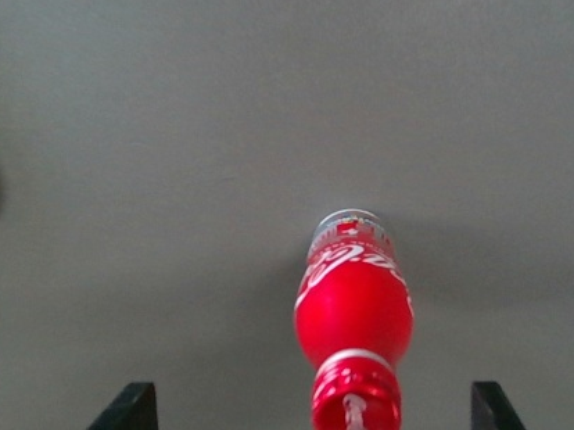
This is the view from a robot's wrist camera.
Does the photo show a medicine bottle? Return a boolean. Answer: false
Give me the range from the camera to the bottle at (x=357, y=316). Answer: 18.7 cm
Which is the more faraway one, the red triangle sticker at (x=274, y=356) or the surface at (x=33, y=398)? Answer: not found
